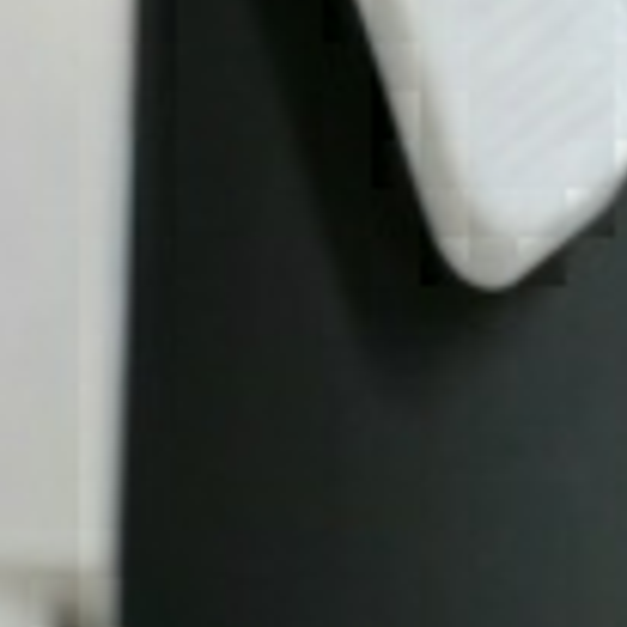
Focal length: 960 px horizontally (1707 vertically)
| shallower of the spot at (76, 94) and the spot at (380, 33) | spot at (76, 94) |
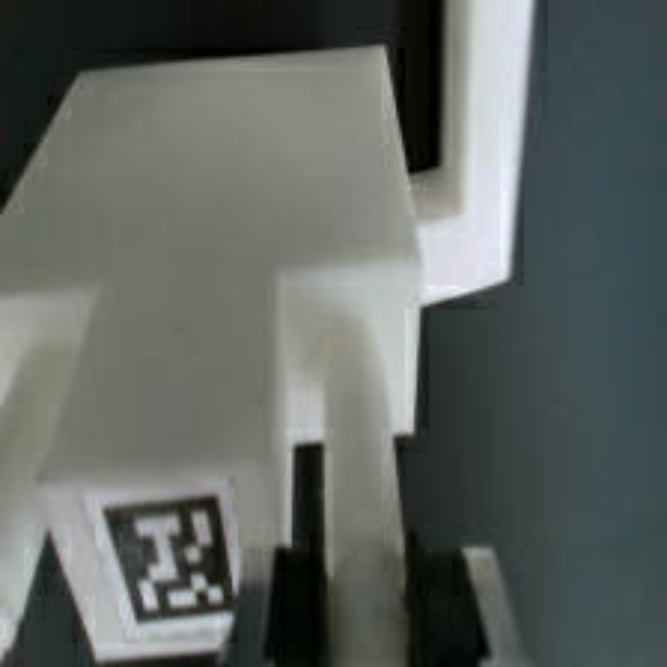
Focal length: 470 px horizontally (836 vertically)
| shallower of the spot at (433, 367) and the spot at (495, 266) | spot at (495, 266) |
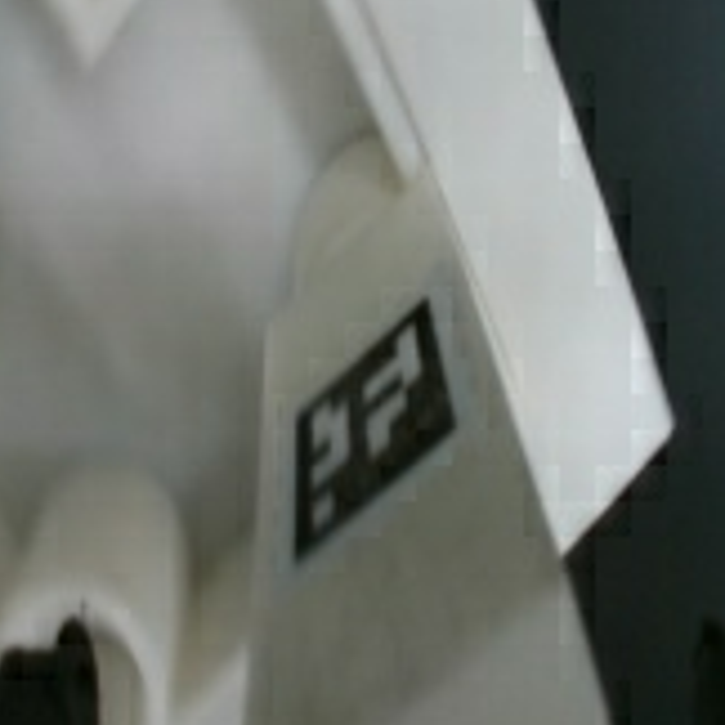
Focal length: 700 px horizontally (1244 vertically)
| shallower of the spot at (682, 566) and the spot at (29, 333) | spot at (29, 333) |
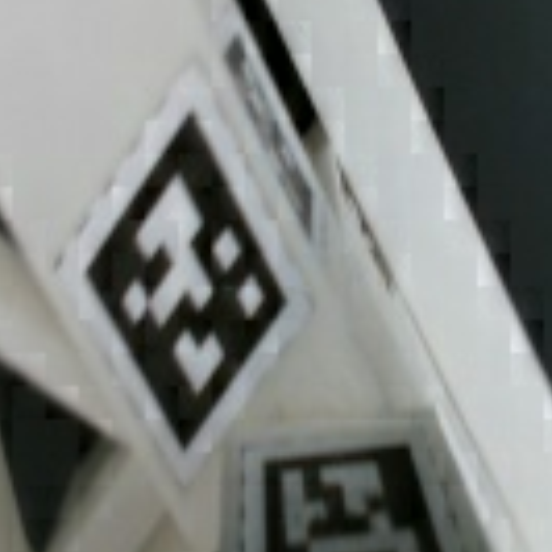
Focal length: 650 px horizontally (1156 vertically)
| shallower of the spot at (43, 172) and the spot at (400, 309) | spot at (43, 172) |
